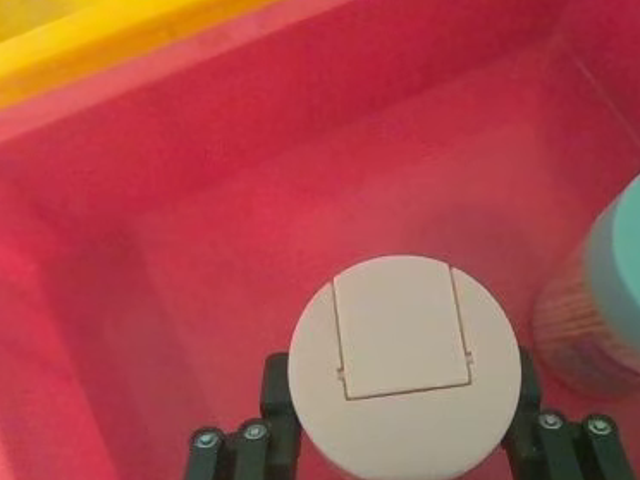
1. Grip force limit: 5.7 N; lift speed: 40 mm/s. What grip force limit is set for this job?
5.7 N
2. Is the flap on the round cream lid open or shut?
Shut
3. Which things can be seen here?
There is a cream-lidded container, a teal-lidded container, a red bin, a yellow edge and a pair of dark gripper jaws.
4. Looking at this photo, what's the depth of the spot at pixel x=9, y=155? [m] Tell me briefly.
Around 0.186 m.
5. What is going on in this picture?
A gripper's dark jaws are on either side of a container with a round cream lid, over a red bin that also holds a container with a teal lid.
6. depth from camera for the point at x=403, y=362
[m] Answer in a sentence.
That's 0.148 m.
